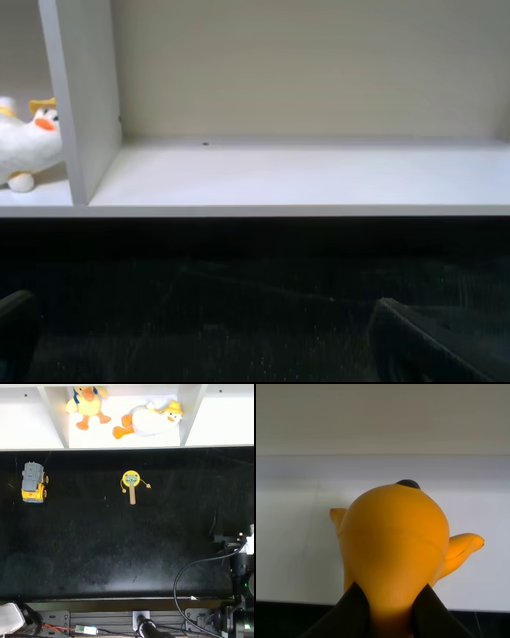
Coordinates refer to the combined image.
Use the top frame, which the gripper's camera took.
can u tell if the white duck plush at (0, 149) is left or right of gripper
left
How far ahead of the fingertips, in the direction they point, is the white duck plush at (0, 149)? Use centimeters. Roughly is fine. Say it as you would aloud.
twenty-two centimetres
